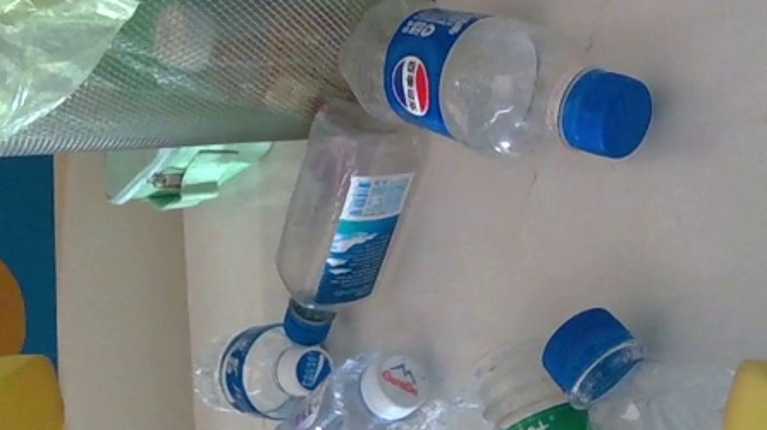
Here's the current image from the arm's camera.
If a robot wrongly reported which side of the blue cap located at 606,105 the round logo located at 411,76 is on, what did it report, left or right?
right

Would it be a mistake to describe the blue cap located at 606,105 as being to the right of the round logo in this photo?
no

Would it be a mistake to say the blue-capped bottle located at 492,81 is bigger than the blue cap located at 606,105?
no

